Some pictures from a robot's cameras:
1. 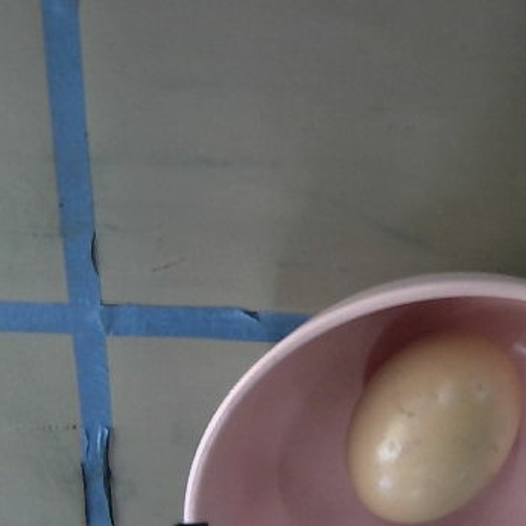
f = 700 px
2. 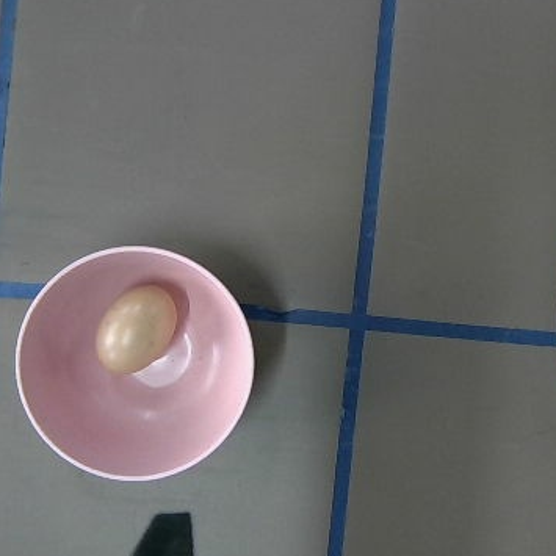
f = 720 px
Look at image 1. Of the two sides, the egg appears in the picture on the right.
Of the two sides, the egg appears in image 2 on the left.
